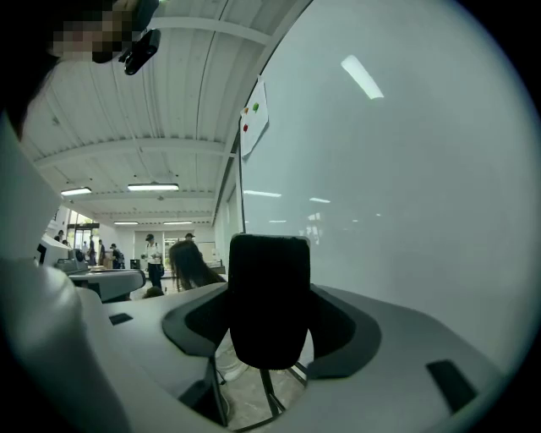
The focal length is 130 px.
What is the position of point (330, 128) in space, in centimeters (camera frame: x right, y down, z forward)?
(7.5, -11.2, 13.1)

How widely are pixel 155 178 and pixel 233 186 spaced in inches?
74.84

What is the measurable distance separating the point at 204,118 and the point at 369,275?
90.09 inches

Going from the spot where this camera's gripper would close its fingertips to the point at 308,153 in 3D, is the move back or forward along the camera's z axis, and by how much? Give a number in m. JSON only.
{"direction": "forward", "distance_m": 0.063}

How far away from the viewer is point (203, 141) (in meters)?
1.84

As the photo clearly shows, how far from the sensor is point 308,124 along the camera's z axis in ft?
0.54

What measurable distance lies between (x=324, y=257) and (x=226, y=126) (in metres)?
2.27

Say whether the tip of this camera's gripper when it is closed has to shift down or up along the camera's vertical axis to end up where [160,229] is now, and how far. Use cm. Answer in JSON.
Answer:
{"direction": "down", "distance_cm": 39.5}

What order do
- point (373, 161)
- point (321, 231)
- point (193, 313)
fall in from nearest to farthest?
point (193, 313) → point (373, 161) → point (321, 231)

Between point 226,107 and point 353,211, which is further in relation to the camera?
point 226,107

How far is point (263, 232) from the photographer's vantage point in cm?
30.1

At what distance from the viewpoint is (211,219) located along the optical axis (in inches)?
177.93

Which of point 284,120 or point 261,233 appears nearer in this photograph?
point 284,120

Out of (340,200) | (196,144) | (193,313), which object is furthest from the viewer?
(196,144)

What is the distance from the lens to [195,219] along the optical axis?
4399 mm

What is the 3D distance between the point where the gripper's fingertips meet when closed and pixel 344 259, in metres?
0.09

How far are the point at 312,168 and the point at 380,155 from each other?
0.09m

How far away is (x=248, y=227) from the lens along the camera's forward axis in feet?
1.29

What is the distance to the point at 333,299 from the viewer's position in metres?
0.07

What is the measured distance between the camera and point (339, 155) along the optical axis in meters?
0.13

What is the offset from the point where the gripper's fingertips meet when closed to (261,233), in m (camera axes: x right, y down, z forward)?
(-0.015, -0.014, 0.203)

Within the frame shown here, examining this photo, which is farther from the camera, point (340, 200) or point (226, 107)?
point (226, 107)

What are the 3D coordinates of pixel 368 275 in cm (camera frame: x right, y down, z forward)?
(9.2, 5.4, 9.8)

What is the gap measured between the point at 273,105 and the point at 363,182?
0.30 m

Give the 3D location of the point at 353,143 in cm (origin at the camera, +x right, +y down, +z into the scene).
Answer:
(8.7, -7.8, 10.9)

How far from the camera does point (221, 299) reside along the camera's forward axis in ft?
0.25

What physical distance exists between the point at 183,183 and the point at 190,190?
466 mm
